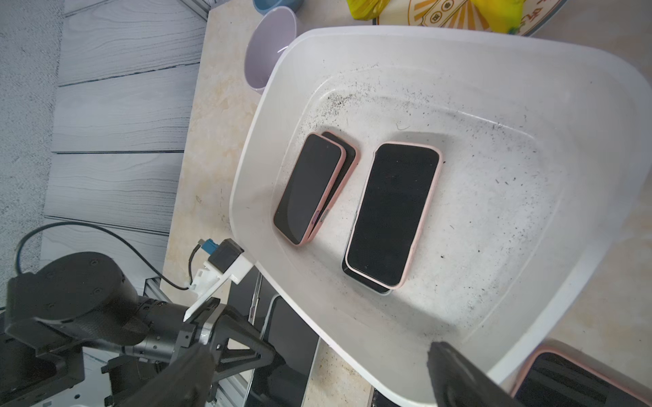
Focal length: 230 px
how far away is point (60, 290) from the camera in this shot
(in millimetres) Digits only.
212
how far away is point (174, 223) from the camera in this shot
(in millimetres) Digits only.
586
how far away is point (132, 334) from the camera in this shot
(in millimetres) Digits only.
228
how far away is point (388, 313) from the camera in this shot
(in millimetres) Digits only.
265
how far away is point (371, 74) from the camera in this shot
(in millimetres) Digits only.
282
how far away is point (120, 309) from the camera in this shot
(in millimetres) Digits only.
224
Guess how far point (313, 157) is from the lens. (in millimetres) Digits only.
304
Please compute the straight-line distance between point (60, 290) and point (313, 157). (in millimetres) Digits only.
285
